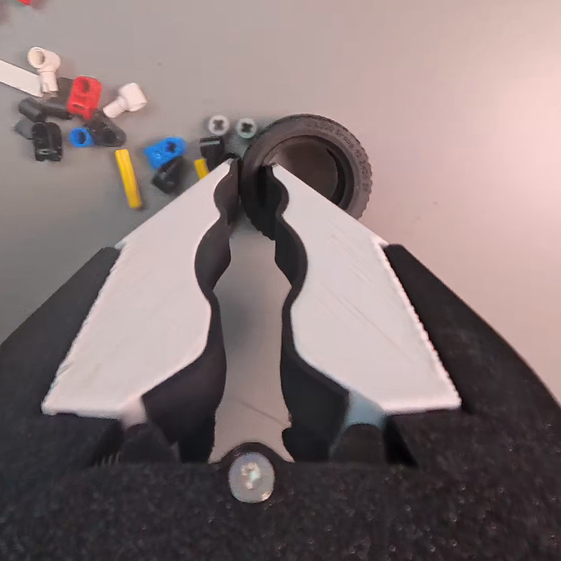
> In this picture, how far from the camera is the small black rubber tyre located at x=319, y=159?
~13.8 cm
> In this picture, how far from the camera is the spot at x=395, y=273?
~9.1 cm
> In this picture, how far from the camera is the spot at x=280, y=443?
~19.7 cm
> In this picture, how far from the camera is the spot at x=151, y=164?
~15.6 cm
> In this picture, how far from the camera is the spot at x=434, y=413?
~6.9 cm
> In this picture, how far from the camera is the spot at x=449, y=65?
~14.2 cm
